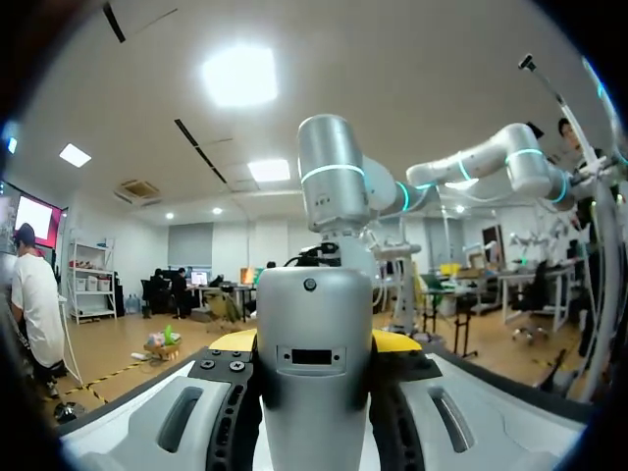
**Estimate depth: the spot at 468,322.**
153.1 centimetres

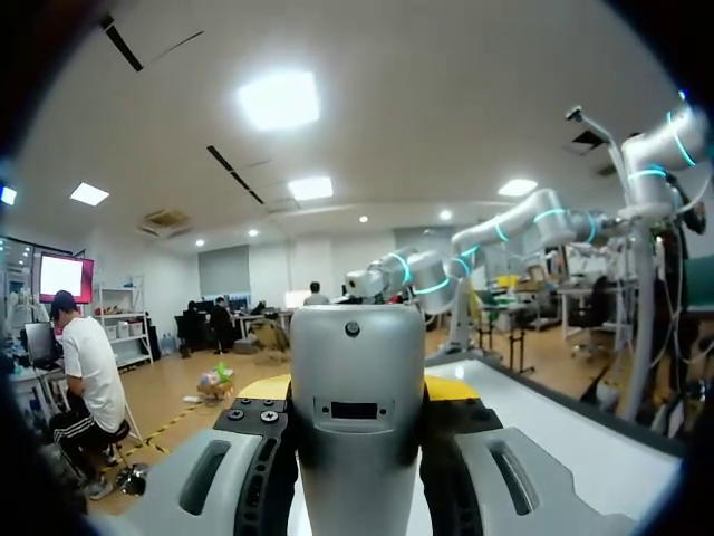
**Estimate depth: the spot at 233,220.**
387.0 centimetres

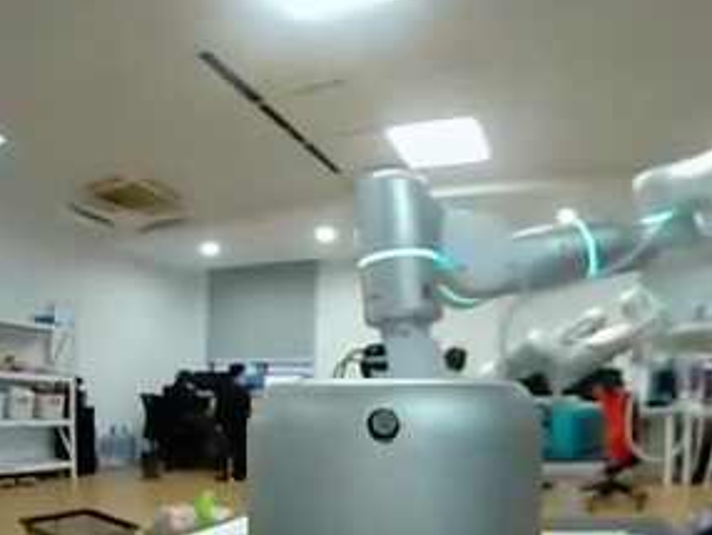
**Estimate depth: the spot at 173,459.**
528.5 centimetres

